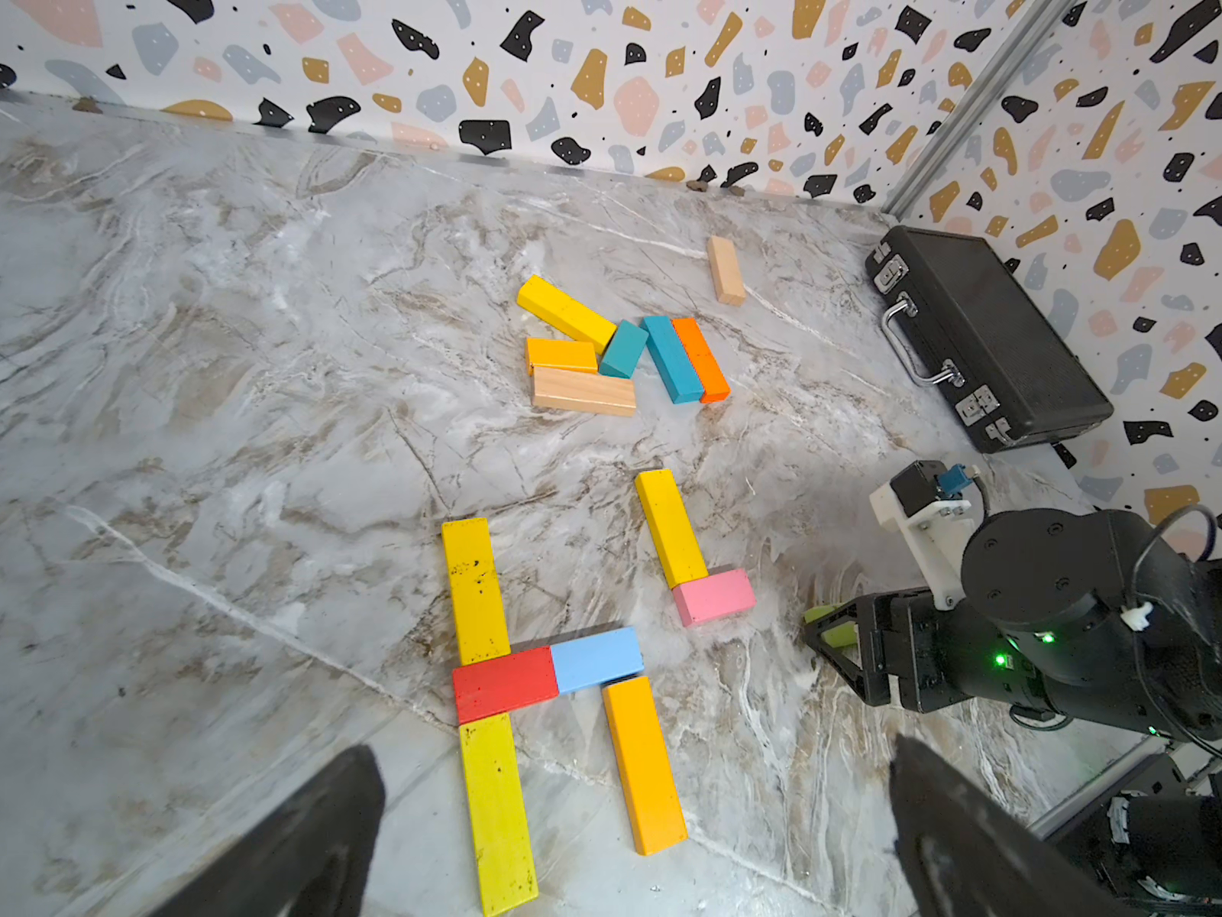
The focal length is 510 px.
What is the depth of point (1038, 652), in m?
0.228
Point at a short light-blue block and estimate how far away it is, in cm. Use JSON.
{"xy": [593, 660], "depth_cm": 33.6}
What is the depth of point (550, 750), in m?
0.318
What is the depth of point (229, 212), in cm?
41.7
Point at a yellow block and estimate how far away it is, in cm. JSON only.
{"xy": [654, 810], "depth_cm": 30.8}
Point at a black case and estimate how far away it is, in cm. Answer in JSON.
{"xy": [1021, 393], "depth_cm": 57.1}
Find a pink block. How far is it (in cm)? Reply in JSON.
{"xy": [716, 597], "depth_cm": 38.7}
